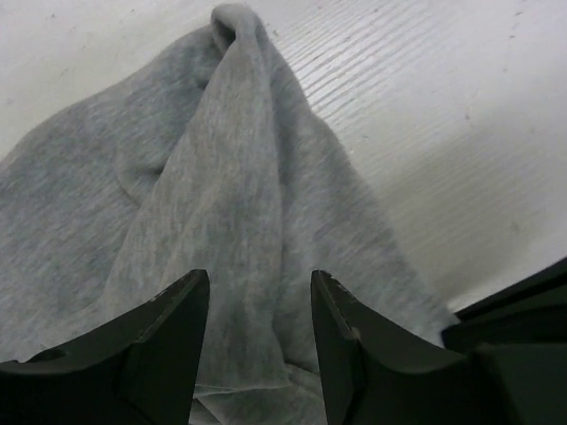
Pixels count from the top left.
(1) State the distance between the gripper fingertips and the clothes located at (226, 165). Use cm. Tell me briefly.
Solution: approx 4.7 centimeters
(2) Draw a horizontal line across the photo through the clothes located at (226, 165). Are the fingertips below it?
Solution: yes
